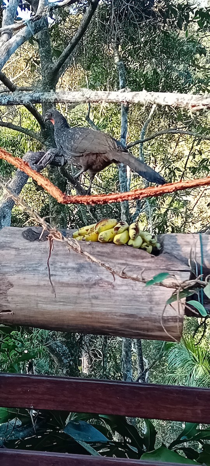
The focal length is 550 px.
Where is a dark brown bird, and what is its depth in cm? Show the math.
Location: (93, 150)
Edge pixels: (44, 120), (165, 182)
Span in pixels = sqrt((165 - 44)^2 + (182 - 120)^2) = 136 px
Physical span ≈ 64.0 cm
Distance = focal length * physical span / span in pixels = 550 * 64.0 / 136 = 258.8 cm
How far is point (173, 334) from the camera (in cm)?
208.7
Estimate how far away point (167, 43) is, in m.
3.49
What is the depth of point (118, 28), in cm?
350.1
